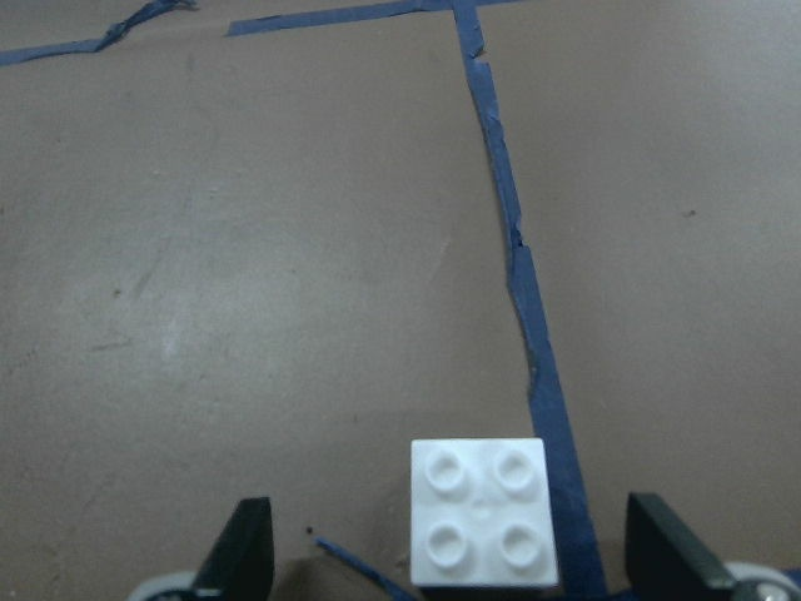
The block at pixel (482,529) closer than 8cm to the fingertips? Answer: Yes
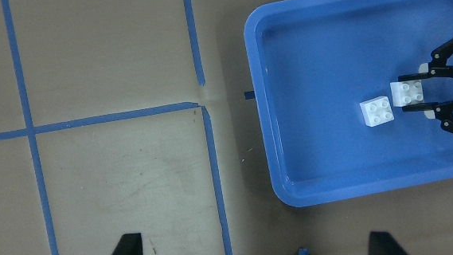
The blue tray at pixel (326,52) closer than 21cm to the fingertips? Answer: No
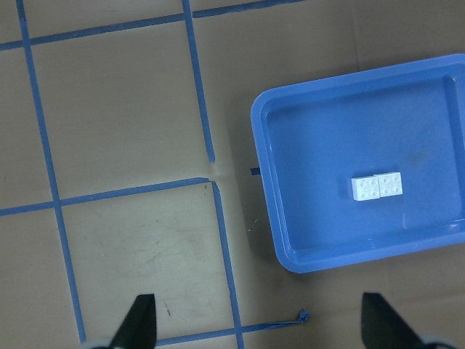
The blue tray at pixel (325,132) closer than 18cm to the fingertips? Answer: No
